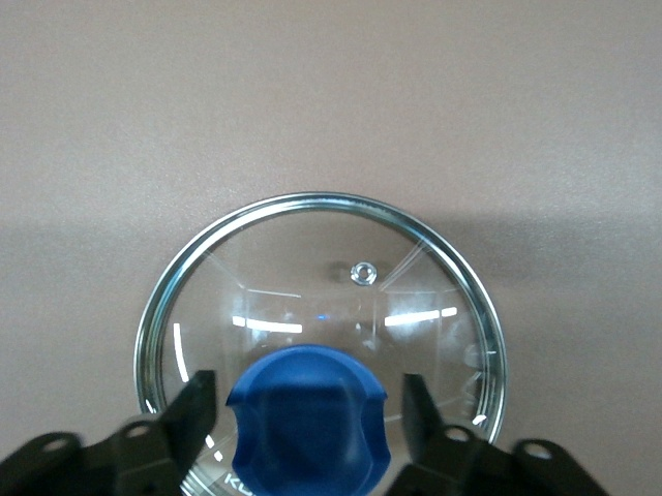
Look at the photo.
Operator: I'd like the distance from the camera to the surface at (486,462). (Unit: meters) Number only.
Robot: 0.104
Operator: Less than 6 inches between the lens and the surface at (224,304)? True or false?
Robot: False.
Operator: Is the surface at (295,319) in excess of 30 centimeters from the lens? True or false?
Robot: False.
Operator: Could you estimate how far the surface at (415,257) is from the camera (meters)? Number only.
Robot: 0.189
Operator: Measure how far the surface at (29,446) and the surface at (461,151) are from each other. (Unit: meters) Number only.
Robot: 0.188
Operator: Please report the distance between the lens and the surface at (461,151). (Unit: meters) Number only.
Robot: 0.186
